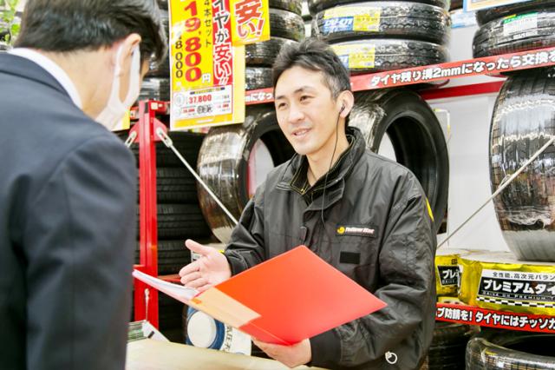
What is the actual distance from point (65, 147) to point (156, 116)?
3.25 metres

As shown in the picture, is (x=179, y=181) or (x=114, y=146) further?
(x=179, y=181)

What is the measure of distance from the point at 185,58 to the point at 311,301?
92.5 inches

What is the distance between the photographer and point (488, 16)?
2693 millimetres

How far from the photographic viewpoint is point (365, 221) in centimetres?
181

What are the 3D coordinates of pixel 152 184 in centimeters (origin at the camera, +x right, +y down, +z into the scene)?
(-75, 0, 362)

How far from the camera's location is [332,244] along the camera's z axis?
1.87 meters

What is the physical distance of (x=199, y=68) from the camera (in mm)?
3312

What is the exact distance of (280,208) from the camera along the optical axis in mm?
1995

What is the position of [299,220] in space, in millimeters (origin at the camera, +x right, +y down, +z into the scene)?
(71, 113, 1948)

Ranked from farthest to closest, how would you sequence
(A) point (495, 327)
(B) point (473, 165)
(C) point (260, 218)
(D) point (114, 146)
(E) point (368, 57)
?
(B) point (473, 165) > (E) point (368, 57) > (A) point (495, 327) > (C) point (260, 218) > (D) point (114, 146)

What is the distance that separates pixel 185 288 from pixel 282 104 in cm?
83

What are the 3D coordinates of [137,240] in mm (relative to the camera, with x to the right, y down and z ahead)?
(-1029, 405, 4453)

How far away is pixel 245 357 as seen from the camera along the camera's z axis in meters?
1.67

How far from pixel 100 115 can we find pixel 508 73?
6.58 feet

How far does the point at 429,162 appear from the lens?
11.4 ft

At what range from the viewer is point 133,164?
32.3 inches

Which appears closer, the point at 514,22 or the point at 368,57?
the point at 514,22

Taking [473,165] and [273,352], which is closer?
[273,352]

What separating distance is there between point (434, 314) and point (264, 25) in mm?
1739

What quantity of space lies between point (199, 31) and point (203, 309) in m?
2.28

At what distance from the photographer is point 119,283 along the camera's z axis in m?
0.76

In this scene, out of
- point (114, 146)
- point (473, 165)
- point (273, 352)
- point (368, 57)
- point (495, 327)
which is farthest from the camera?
point (473, 165)
